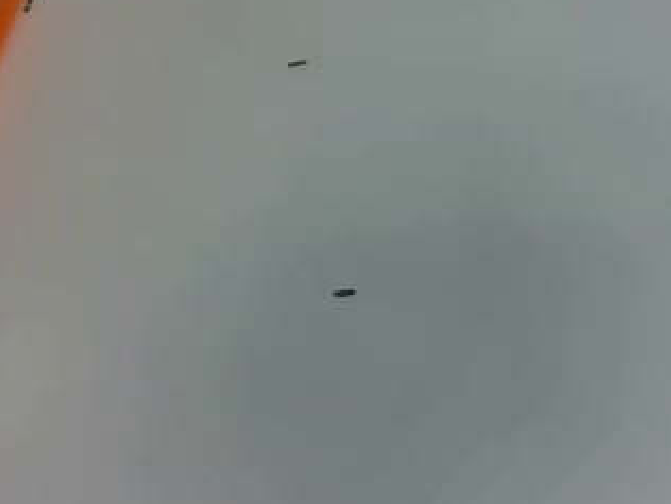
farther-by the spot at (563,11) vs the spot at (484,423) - 13.0 cm.
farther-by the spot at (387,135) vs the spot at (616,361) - 7.2 cm.
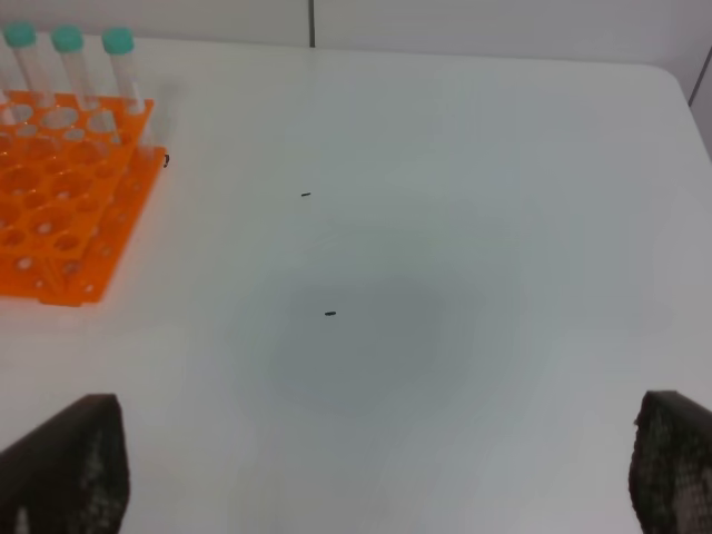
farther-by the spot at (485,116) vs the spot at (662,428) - 50.0 cm.
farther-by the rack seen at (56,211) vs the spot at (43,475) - 36.5 cm.
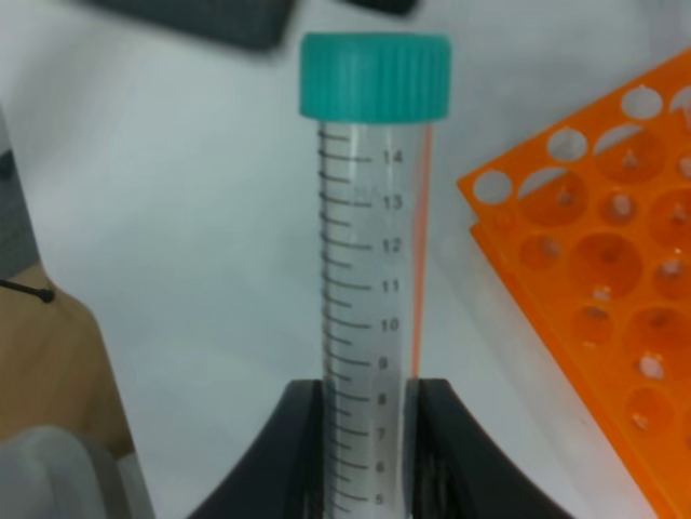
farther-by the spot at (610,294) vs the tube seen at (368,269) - 14.3 cm.
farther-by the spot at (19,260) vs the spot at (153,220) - 104.8 cm.
